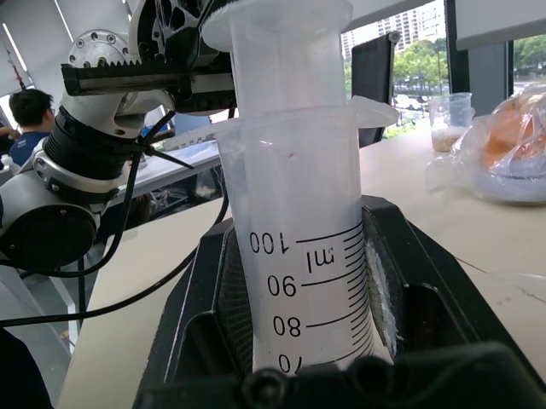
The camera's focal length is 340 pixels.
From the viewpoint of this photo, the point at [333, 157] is 7.4 cm away.
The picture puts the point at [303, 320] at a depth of 7.8 cm.
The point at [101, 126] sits 23.2 cm from the camera.
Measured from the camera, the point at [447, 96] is 56.9 cm away.
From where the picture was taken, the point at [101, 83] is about 11.8 cm away.
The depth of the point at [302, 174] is 7.2 cm.
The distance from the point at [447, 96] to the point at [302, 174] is 60.5 cm.
